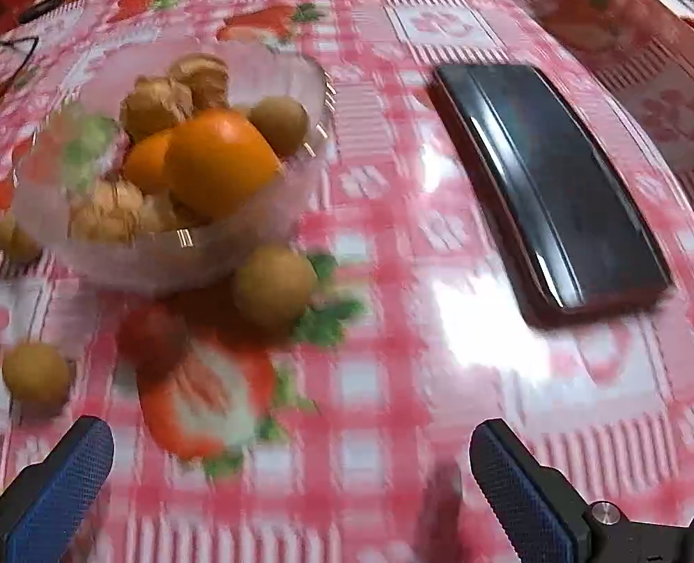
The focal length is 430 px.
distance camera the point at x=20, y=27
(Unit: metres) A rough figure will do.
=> 0.34m
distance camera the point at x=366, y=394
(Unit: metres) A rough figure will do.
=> 0.13m
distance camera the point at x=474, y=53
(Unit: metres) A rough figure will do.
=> 0.25m
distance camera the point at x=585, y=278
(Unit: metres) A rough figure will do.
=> 0.15m
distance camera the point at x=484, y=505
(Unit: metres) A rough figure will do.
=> 0.11m
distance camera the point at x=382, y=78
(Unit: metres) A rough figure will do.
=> 0.23m
